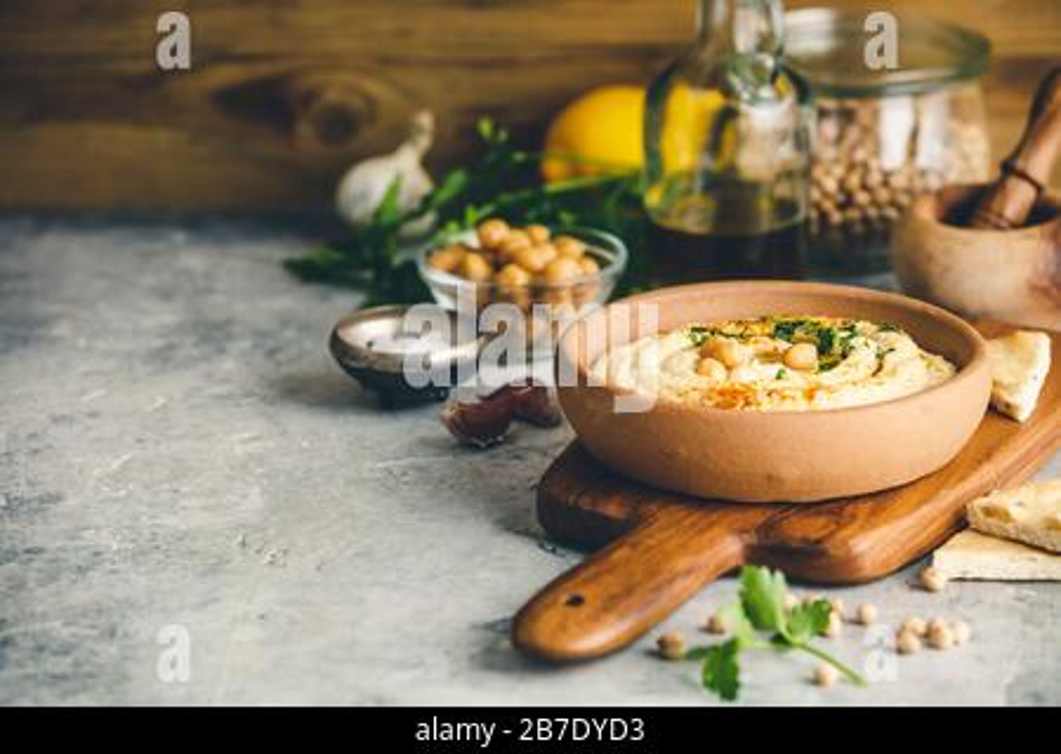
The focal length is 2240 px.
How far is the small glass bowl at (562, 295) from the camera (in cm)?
110.5
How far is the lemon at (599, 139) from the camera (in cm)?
124.2
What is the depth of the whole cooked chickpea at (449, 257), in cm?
112.3
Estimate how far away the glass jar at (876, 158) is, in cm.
116.7
